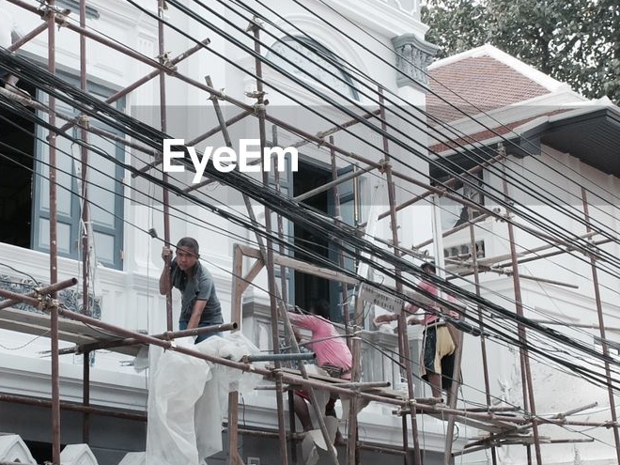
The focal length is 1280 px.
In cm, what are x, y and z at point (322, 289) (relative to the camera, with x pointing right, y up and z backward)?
(14, -61, -1372)

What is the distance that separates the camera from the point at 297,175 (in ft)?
45.0

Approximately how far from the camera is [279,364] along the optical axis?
366 inches

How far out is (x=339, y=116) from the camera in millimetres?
13778

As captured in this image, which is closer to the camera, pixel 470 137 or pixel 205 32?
pixel 205 32

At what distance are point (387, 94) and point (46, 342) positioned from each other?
5.54 m

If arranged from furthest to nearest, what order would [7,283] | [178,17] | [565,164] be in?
[565,164] → [178,17] → [7,283]

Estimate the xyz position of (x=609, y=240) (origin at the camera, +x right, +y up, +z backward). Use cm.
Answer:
(296, -7, -1268)

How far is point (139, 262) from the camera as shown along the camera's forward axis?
431 inches

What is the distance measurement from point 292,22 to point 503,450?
18.8 ft

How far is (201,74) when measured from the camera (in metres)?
12.1

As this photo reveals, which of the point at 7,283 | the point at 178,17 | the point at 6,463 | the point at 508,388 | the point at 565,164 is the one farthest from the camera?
the point at 565,164

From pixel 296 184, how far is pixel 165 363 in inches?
211

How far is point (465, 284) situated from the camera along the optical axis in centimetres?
1573

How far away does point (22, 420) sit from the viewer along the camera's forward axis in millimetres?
9461

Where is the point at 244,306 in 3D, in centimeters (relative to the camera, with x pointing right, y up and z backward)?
(-59, -67, -1167)

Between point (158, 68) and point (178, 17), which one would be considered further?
point (178, 17)

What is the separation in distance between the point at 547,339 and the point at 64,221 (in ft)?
25.7

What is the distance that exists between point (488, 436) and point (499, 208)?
5.72 m

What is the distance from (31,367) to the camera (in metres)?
9.41

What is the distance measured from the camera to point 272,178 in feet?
41.4

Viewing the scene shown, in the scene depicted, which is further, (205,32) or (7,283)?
(205,32)

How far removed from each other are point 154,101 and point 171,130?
30cm
